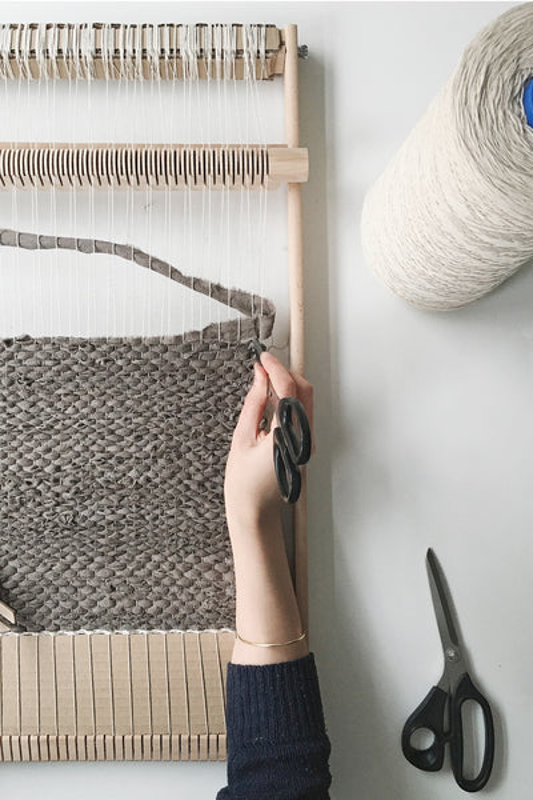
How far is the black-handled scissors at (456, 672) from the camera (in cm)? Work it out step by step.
Edge pixels: (431, 549), (431, 773)
Real size parallel to the image plane ≈ 29.4 cm
Size in pixels = 773 − 549 = 224 px
Focal length ≈ 780 px
Depth = focal length × real size / size in pixels = 780 × 29.4 / 224 = 102.4 cm
